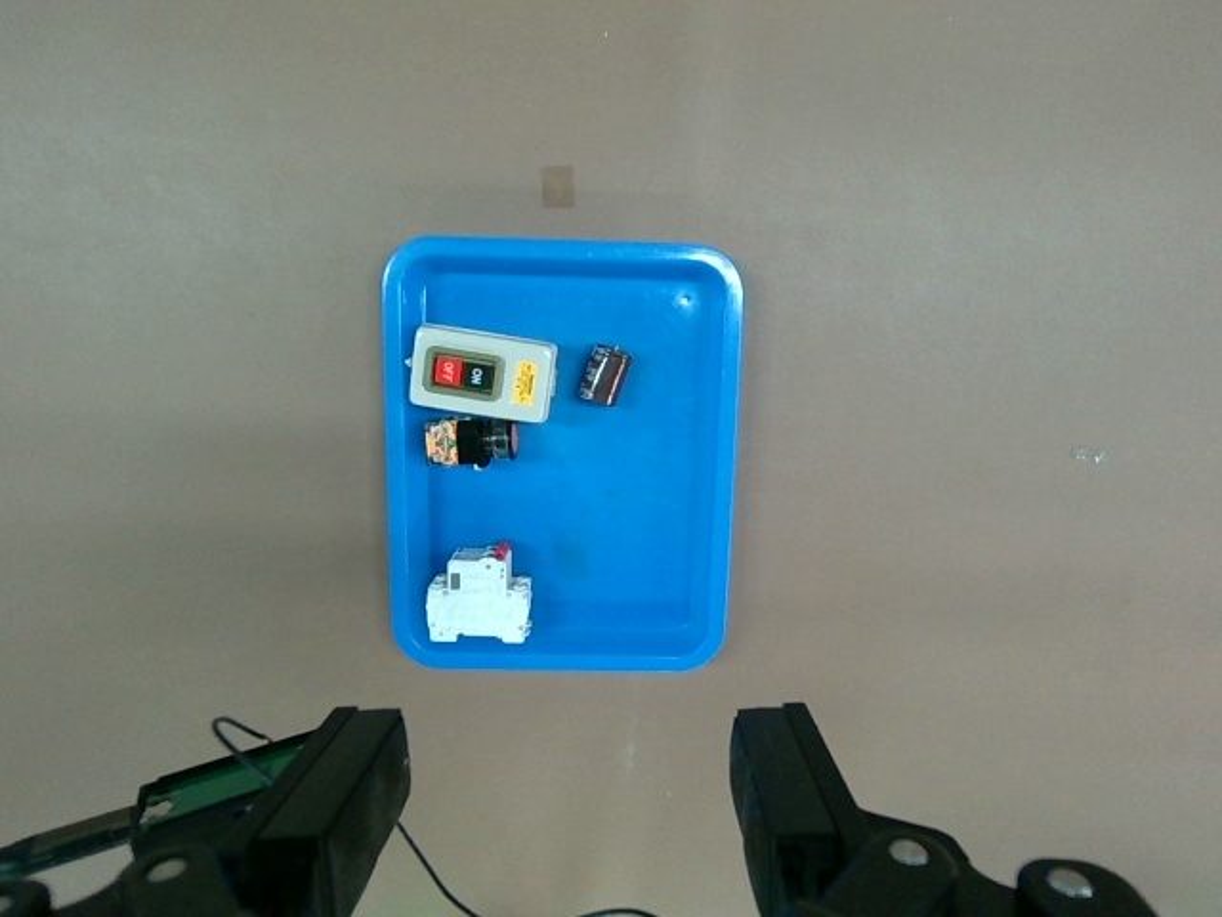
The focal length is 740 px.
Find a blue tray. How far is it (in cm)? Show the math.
Pixel: (613, 501)
Edge pixels: (557, 667), (564, 241)
Span in the image = sqrt((564 - 557)^2 + (667 - 241)^2) = 426 px
Actual span ≈ 32.7 cm
Distance = focal length * actual span / span in the image = 740 * 32.7 / 426 = 56.8 cm
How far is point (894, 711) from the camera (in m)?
0.640
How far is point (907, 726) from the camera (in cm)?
64.3
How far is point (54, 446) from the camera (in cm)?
57.6
